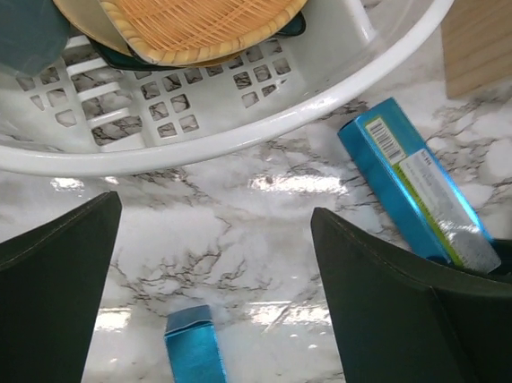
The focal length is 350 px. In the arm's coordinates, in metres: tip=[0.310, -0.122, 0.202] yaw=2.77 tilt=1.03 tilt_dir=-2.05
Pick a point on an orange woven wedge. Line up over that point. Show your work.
Orange woven wedge: pixel (184, 9)
Going straight down, the gripper lands at: (187, 220)
Error right in the picture ≈ -0.009 m
Error up in the picture ≈ 0.158 m
Picture right, in the arm's axes = (cos(yaw), sin(yaw)) = (cos(2.77), sin(2.77)) = (-0.932, 0.363)
Picture up, in the arm's axes = (-sin(yaw), cos(yaw)) = (-0.363, -0.932)
Move = error right · picture right + error up · picture up = -0.009 · (-0.932, 0.363) + 0.158 · (-0.363, -0.932) = (-0.049, -0.151) m
Goal = tip + move = (0.310, -0.122) + (-0.049, -0.151) = (0.261, -0.273) m
Length of the move = √((-0.049)² + (-0.151)²) = 0.159 m
Lined up before the move (within 0.02 m)? 0.159 ≥ 0.02, so no
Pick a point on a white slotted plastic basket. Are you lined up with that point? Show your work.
White slotted plastic basket: pixel (86, 118)
Going straight down, the gripper lands at: (187, 220)
Error right in the picture ≈ -0.094 m
Error up in the picture ≈ 0.092 m
Picture right, in the arm's axes = (cos(yaw), sin(yaw)) = (cos(2.77), sin(2.77)) = (-0.932, 0.363)
Picture up, in the arm's axes = (-sin(yaw), cos(yaw)) = (-0.363, -0.932)
Move = error right · picture right + error up · picture up = -0.094 · (-0.932, 0.363) + 0.092 · (-0.363, -0.932) = (0.054, -0.120) m
Goal = tip + move = (0.310, -0.122) + (0.054, -0.120) = (0.364, -0.242) m
Length of the move = √(0.054² + (-0.120)²) = 0.132 m
Lined up (within 0.02 m)? 0.132 ≥ 0.02, so no
